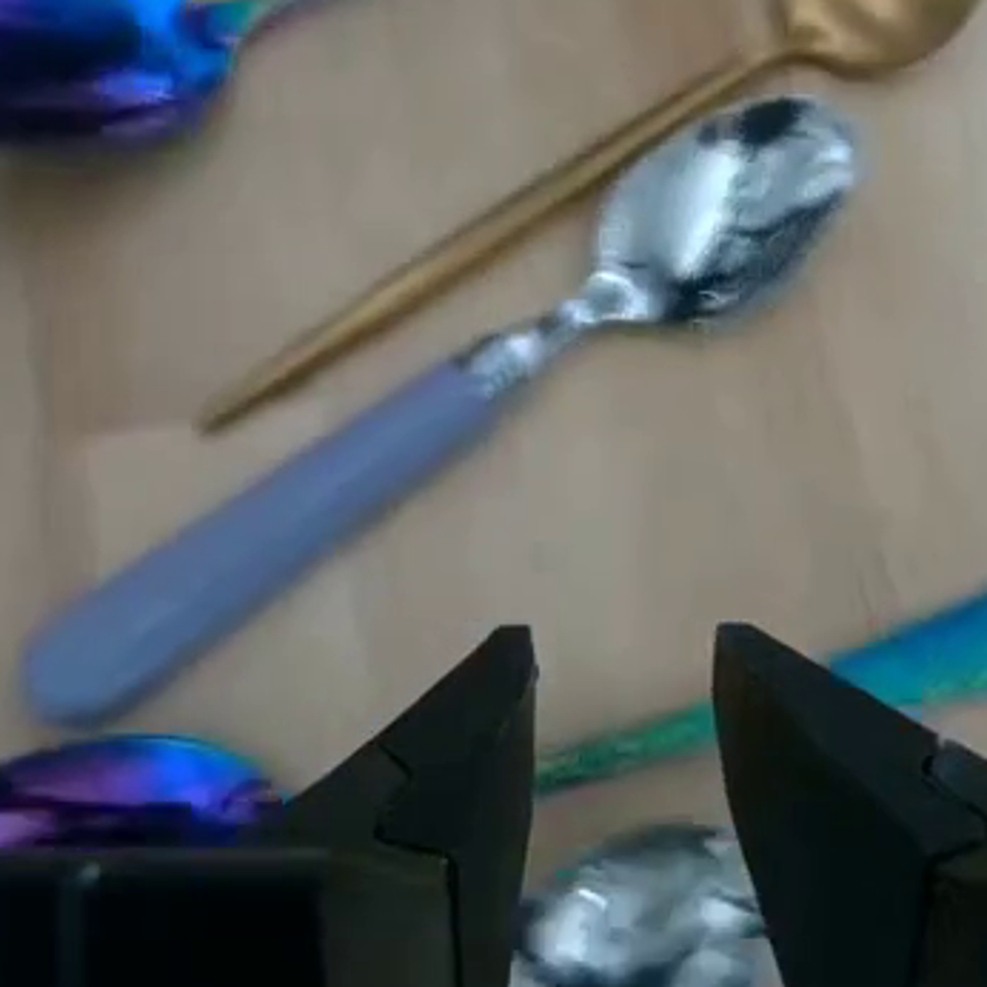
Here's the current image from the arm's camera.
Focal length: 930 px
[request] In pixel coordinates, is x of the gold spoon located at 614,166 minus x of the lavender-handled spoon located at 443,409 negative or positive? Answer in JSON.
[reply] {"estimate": "positive"}
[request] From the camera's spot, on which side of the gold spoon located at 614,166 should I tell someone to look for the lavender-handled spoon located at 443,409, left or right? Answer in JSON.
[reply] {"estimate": "left"}
